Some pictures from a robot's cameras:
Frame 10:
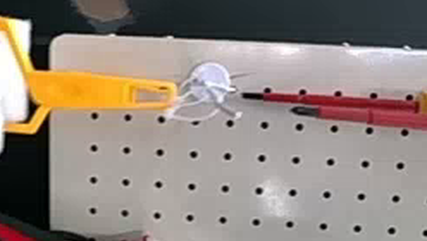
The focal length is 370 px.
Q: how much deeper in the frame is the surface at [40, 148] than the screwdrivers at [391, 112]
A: 9.8 cm
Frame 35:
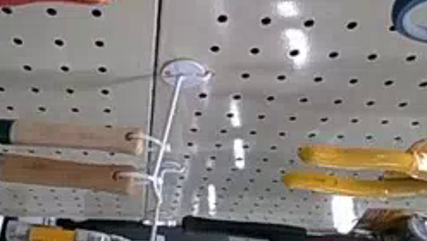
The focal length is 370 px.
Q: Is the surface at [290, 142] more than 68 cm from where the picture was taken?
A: nope
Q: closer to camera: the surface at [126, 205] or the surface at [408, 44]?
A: the surface at [408, 44]
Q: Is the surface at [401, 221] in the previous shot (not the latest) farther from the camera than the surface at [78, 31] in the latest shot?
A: yep
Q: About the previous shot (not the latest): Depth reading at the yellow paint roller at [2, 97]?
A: 23.6 cm
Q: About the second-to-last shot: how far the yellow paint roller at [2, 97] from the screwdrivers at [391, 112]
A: 25.2 cm
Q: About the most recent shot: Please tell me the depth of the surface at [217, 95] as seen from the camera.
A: 32.2 cm
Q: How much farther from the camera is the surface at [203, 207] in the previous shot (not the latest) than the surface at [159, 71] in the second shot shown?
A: 5.0 cm
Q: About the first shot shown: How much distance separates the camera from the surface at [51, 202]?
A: 32.4 cm
